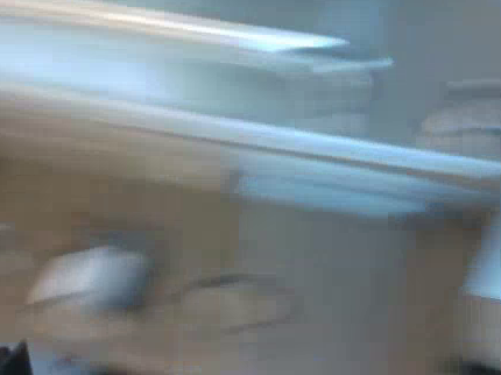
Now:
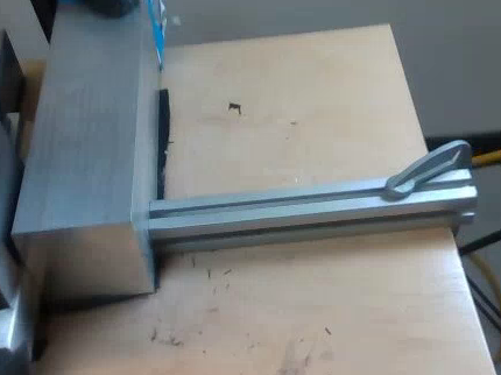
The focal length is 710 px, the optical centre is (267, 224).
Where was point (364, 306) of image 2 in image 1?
out of view
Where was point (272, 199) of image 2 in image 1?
out of view
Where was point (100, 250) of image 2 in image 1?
[494, 330]
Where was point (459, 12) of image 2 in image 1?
out of view
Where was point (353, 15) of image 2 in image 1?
out of view
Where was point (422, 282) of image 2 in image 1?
out of view
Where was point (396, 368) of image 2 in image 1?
out of view
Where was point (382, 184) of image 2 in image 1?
out of view
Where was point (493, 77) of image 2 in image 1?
out of view
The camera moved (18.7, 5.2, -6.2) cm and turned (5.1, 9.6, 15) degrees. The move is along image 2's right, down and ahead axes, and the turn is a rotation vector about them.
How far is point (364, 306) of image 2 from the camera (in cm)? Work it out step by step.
Match in image 1: out of view, so can't triangulate
Estimated depth ~ 49.7 cm
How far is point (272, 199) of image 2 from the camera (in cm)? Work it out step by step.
Match in image 1: out of view, so can't triangulate
Estimated depth ~ 53.1 cm
